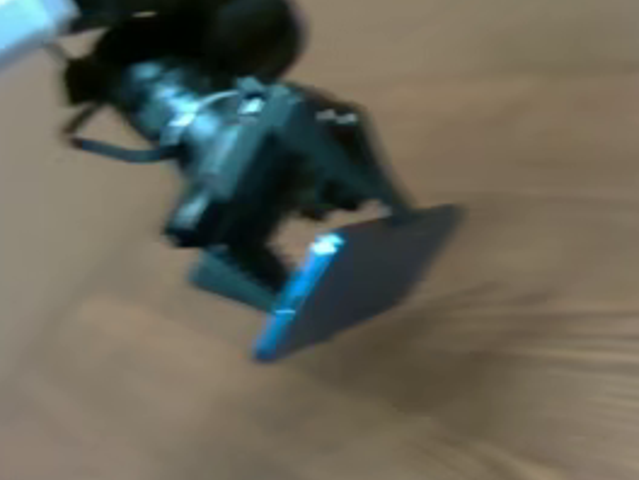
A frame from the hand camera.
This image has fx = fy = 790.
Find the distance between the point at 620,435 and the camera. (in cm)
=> Its depth is about 42.7 centimetres.
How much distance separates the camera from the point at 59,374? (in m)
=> 0.896 metres, roughly.
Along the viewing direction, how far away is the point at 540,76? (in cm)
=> 75.6 centimetres or so.
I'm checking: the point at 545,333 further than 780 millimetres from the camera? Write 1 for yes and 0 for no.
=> 0
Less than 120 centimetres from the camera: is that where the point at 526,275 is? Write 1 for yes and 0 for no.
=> 1
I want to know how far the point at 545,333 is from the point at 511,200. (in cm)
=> It comes to 15.9 centimetres.
